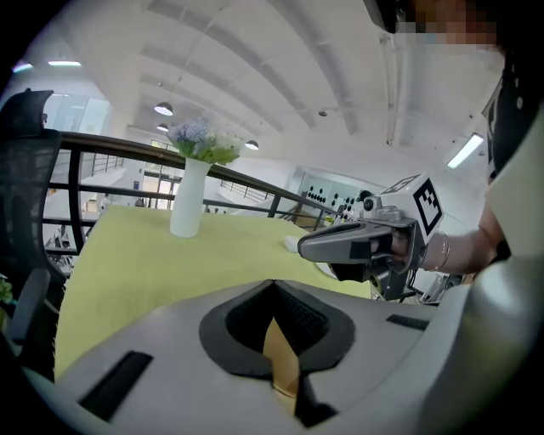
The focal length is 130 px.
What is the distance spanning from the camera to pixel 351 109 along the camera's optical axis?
2335mm

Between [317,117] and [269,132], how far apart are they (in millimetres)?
2316

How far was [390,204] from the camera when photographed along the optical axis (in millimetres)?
133

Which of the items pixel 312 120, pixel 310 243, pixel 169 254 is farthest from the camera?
pixel 312 120

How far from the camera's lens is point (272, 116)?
4.046 meters

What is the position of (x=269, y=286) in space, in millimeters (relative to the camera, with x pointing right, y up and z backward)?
(-3, -57, -97)

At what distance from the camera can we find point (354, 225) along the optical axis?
0.160 meters

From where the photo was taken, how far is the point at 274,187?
3.616 feet

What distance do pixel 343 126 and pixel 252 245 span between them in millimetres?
4624

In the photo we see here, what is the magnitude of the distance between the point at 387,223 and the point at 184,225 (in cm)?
45.9

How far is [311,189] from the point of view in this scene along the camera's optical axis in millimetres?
5774

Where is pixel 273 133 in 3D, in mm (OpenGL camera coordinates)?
(20, 3655, -5050)

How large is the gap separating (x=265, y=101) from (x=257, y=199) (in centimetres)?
374.9

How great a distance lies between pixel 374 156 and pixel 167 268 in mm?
4568

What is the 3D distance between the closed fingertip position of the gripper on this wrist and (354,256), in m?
0.080

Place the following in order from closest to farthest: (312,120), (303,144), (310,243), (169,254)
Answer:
1. (310,243)
2. (169,254)
3. (312,120)
4. (303,144)

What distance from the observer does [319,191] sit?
18.224 ft

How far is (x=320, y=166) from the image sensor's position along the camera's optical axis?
3.933 meters

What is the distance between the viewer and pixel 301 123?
3.935m

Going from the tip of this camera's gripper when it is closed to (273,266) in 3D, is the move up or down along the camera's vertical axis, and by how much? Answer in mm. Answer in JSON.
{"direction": "down", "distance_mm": 103}

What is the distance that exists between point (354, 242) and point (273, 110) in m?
5.169

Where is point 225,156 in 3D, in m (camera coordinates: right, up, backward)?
(-0.136, 0.175, -0.340)

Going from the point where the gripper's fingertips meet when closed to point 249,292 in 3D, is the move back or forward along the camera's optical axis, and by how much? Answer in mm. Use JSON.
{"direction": "back", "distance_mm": 28}

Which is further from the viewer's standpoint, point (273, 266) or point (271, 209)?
point (271, 209)

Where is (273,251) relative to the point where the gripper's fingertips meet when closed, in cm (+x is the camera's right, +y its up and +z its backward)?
(-0.6, -8.1, -38.5)

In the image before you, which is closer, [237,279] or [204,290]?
[204,290]

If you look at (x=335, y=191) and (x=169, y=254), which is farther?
(x=335, y=191)
